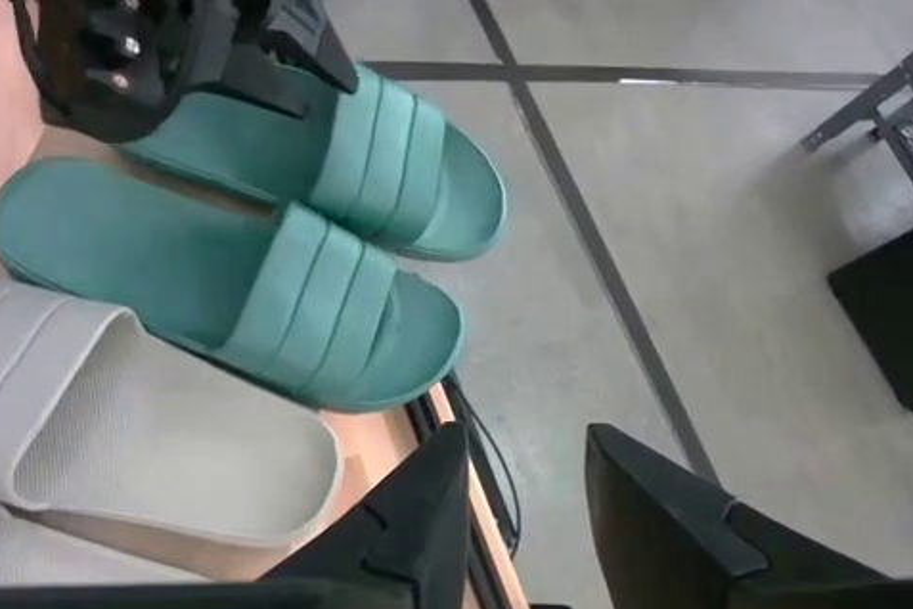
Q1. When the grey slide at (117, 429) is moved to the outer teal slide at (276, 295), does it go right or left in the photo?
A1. right

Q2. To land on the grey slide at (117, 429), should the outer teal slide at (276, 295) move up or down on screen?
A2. down

